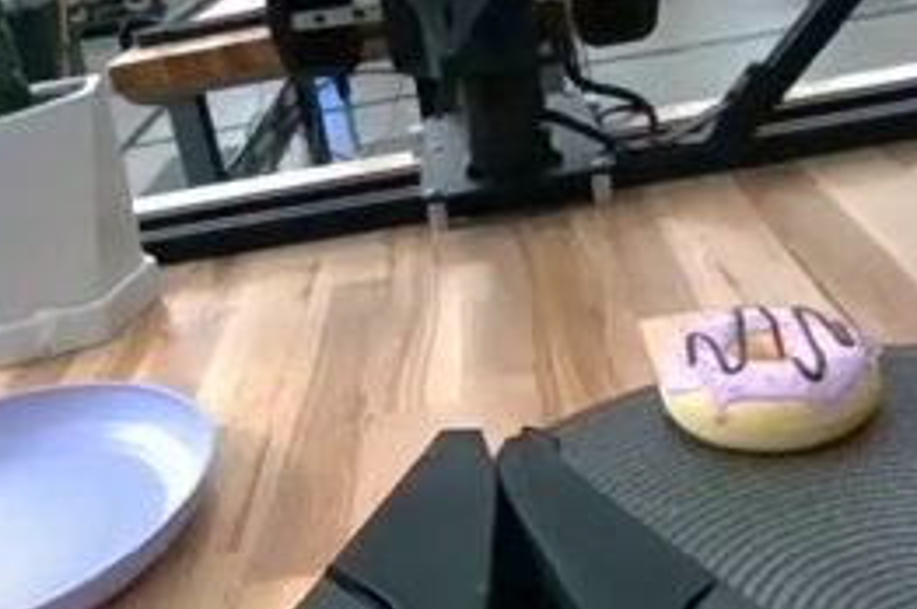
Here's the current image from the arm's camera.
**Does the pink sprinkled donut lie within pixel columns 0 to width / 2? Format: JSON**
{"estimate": "no"}

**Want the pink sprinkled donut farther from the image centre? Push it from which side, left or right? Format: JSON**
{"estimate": "left"}

